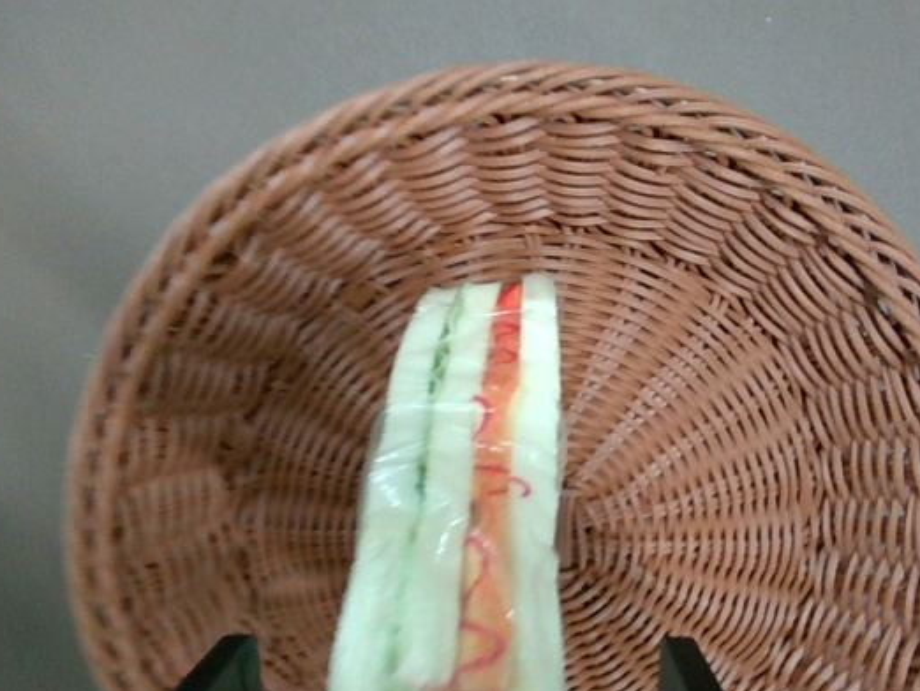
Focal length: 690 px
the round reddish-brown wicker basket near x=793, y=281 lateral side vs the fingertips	Right.
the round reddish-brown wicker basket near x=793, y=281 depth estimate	8.7 in.
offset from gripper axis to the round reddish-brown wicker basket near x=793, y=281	Right: 4.1 in; up: 3.5 in.
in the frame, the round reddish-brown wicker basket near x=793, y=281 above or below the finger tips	Above.
